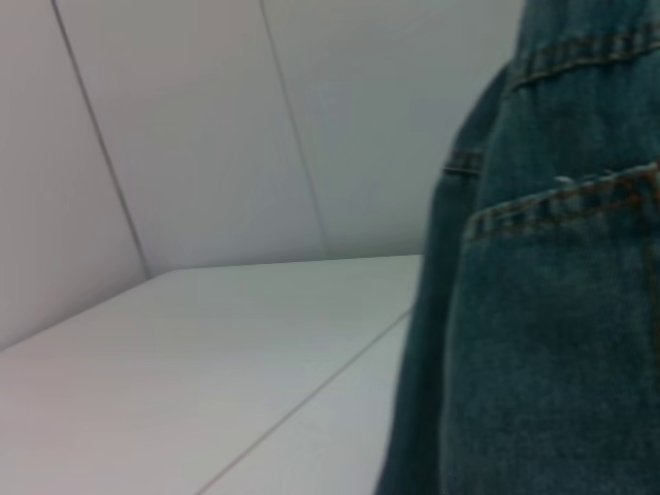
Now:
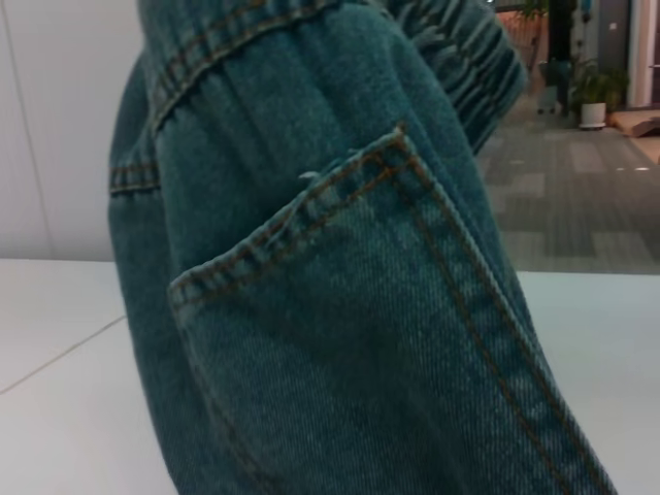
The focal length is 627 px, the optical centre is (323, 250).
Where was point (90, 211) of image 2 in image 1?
[359, 213]
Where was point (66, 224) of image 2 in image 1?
[339, 226]
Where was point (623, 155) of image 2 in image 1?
out of view
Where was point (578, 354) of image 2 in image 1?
out of view
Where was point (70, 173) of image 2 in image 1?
[339, 180]
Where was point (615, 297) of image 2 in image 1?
out of view
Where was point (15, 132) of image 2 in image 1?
[290, 150]
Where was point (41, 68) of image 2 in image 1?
[308, 89]
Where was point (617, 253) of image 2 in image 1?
out of view
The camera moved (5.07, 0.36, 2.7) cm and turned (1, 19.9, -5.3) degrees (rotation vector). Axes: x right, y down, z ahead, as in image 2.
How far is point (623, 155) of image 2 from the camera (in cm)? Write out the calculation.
Match in image 1: out of view, so can't triangulate
Estimated depth ~ 337.1 cm
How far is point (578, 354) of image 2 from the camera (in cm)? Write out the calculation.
Match in image 1: out of view, so can't triangulate
Estimated depth ~ 42.3 cm
